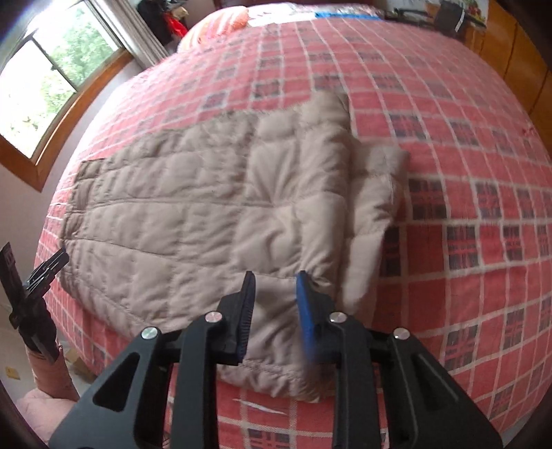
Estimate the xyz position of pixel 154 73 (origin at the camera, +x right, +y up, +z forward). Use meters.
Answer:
(-0.429, 0.541, 0.489)

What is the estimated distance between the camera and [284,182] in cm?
17.3

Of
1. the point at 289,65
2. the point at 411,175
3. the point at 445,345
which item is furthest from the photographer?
the point at 289,65

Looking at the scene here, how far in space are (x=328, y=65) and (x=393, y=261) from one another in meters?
0.322

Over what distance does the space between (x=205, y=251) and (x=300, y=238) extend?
7.8 centimetres

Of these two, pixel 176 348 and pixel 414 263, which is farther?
pixel 414 263

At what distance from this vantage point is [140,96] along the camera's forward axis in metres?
0.431

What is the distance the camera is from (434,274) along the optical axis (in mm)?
150

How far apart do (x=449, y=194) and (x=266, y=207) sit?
185 mm

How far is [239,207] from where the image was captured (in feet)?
0.579

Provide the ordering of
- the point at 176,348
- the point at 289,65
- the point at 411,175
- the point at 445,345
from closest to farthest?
the point at 176,348 < the point at 445,345 < the point at 411,175 < the point at 289,65

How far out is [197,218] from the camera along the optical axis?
0.180 meters

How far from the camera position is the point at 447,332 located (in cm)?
12.9

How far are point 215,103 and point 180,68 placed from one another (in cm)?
31.5

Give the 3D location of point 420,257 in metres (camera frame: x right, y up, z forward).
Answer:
(0.126, -0.024, 0.158)

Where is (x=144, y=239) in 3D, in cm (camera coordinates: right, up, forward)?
(-13.6, -0.8, 18.5)

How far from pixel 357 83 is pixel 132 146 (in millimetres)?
346

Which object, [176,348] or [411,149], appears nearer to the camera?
[176,348]

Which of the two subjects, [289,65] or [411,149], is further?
[289,65]

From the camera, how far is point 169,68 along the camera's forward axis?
1.473ft

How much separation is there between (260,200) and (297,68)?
0.275 m

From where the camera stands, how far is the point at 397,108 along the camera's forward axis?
0.698 ft

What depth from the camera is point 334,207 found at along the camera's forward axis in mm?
144
